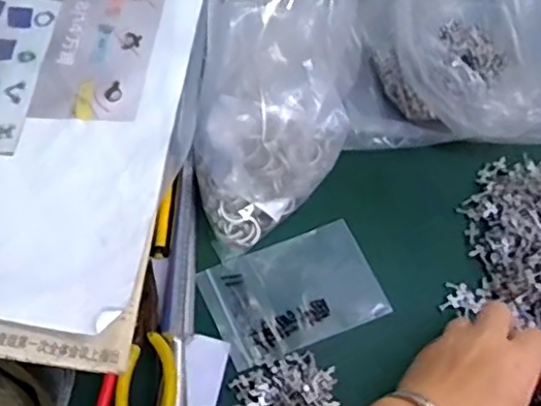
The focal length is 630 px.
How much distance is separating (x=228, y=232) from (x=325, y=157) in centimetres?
8.8

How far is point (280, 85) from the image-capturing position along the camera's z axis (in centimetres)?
44.8

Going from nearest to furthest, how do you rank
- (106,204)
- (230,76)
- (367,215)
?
(106,204), (230,76), (367,215)

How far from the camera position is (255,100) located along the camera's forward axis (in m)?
0.445

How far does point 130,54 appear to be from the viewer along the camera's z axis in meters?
0.425

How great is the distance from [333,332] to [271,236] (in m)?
0.087

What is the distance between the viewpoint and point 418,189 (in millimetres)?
529

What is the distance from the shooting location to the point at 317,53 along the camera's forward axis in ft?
1.467

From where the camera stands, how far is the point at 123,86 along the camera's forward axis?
411 millimetres

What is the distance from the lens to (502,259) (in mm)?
489

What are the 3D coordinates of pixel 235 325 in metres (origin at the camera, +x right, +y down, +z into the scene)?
(-0.025, 0.088, 0.445)

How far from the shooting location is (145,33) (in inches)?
17.00

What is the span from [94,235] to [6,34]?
177mm

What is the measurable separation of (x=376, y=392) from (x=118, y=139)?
243 mm

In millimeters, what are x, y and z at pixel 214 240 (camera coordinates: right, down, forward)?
(-44, 29, 476)

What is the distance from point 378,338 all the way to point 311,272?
0.067 metres

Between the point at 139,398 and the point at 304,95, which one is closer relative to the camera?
the point at 139,398

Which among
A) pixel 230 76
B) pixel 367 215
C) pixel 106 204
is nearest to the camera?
pixel 106 204

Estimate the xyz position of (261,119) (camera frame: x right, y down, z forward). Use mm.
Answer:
(-8, -56, 445)

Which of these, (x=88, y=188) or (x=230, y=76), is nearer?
(x=88, y=188)

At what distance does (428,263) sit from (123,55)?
0.270m

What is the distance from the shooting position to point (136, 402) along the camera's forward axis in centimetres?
40.0

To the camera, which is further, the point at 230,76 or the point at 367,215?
the point at 367,215
